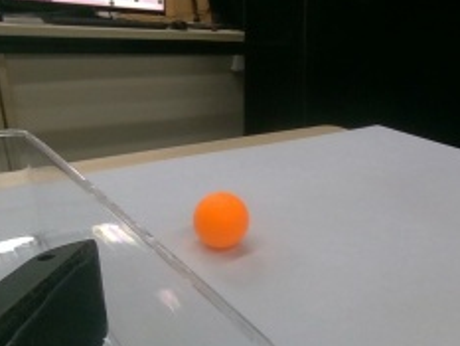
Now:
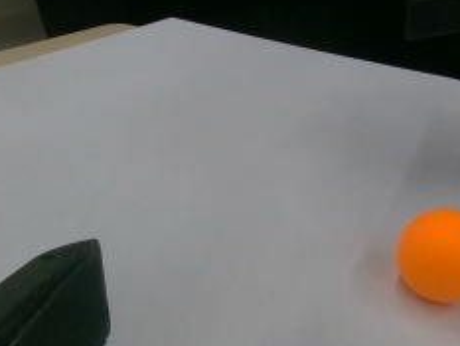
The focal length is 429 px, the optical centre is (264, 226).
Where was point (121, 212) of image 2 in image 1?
[390, 231]
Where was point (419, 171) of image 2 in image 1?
out of view
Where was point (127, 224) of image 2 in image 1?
[396, 237]
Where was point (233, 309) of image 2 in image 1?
out of view
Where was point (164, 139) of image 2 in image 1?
[403, 198]
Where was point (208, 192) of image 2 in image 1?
[443, 231]
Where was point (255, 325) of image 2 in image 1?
out of view
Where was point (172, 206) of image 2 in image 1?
[422, 234]
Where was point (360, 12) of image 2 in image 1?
out of view
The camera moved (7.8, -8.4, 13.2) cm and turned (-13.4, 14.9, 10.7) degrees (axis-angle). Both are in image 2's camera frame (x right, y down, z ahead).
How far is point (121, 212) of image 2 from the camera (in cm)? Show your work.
Match in image 1: (390, 231)
Lens distortion: small
With the camera's turn undone = (390, 231) rotated by (13.4, -14.9, -10.7) degrees = (266, 118)
Parallax in x = 266 − 121 = 145 px
Pixels from centre = 266 − 264 = 2 px
Depth = (focal length × move right − pixels from centre × move ahead) ÷ parallax = (429 × 7.8 − 2 × 13.2) ÷ 145 = (3346.2 − 26.4) ÷ 145 = 3319.8 ÷ 145 = 22.9 cm
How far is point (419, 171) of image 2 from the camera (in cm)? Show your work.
Match in image 1: out of view, so can't triangulate
Estimated depth ≈ 28.2 cm
